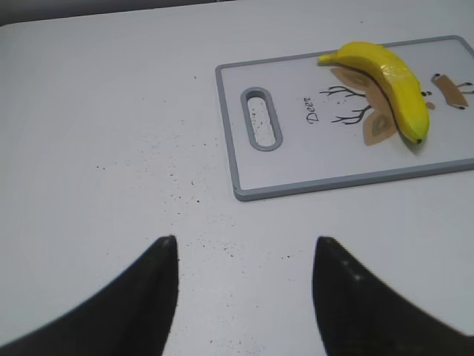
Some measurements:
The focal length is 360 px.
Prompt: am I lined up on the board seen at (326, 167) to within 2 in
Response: no

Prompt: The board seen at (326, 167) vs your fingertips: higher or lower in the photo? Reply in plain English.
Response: The board seen at (326, 167) is higher in the photo.

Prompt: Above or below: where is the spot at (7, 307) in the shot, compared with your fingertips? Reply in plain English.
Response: The spot at (7, 307) appears below the fingertips in the shot.

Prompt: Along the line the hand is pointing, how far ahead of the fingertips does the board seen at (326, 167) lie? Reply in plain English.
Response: Projected onto the approach axis, the distance from the fingertips to the board seen at (326, 167) comes to 0.28 m.

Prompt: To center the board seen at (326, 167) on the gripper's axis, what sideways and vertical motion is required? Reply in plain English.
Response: The alignment correction needed for the board seen at (326, 167) in the gripper's own frame is 0.09 m right and 0.07 m down.

